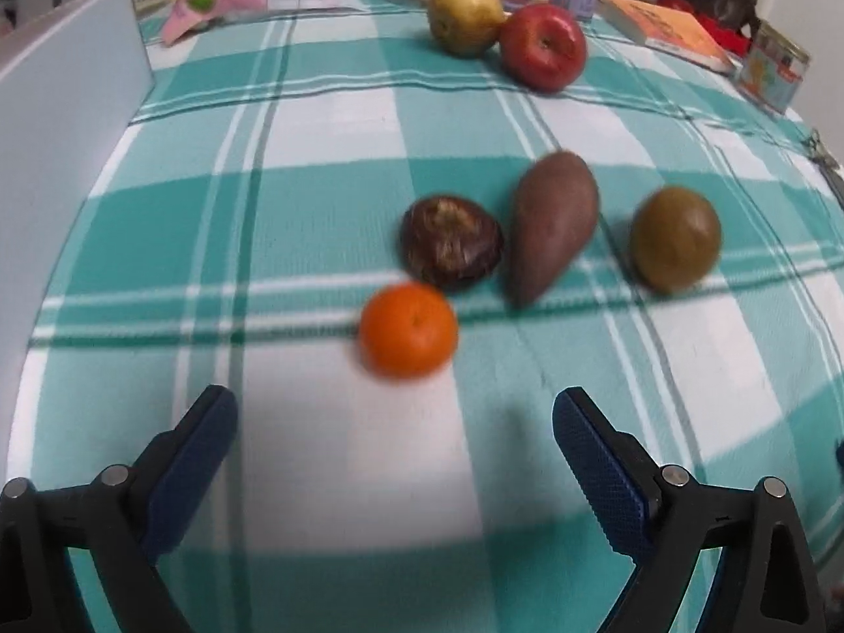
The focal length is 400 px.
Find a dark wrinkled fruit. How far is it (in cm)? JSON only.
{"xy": [451, 244], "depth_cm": 15.0}
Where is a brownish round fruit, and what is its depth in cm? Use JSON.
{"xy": [676, 230], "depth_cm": 14.0}
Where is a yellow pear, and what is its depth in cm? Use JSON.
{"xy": [466, 14], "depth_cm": 24.8}
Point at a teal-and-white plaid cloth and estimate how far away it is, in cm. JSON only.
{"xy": [379, 536], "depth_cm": 10.8}
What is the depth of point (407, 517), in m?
0.111
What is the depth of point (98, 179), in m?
0.199
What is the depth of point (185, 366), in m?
0.137
